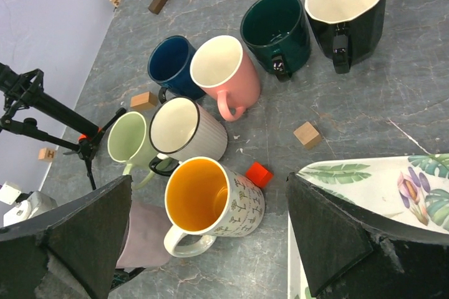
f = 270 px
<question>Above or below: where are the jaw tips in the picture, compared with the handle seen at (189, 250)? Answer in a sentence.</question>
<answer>In the picture, the jaw tips are above the handle seen at (189, 250).</answer>
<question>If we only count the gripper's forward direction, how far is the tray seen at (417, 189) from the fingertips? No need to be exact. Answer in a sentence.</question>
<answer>The fingertips would draw even with the tray after a forward move of 0.07 metres.</answer>
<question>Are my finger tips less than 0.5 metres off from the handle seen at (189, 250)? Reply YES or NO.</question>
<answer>YES.</answer>
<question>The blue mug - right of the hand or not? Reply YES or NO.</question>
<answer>NO.</answer>
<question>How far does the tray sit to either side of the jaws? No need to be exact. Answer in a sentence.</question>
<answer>The lateral offset of the tray from the gripper fingertips is 0.23 metres to the right.</answer>
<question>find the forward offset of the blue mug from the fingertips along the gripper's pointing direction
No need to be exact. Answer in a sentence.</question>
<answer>Moving straight along its axis, the tool tip reaches the level of the blue mug after 0.36 metres.</answer>
